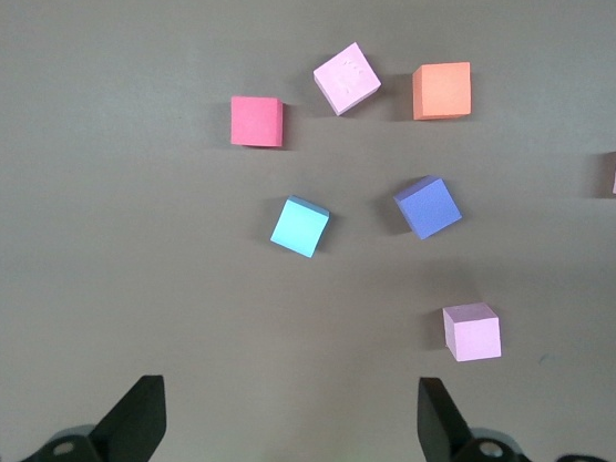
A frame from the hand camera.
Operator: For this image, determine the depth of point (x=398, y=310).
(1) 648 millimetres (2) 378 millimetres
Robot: (1) 648 millimetres
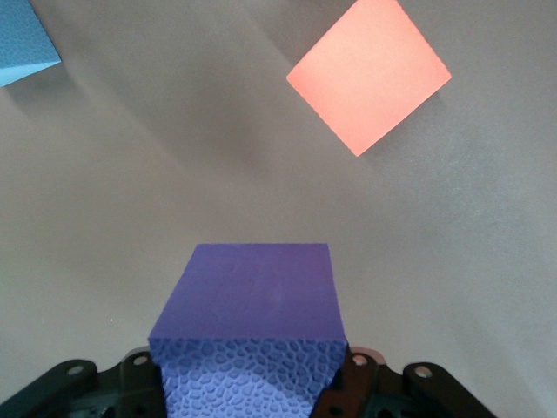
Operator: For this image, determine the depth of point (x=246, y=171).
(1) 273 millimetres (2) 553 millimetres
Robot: (1) 273 millimetres
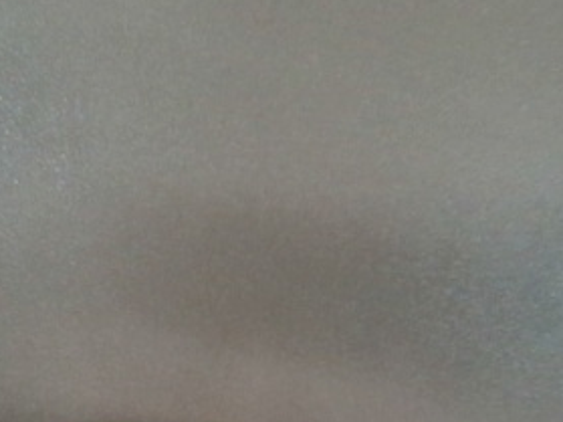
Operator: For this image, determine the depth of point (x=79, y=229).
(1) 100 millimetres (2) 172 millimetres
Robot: (2) 172 millimetres
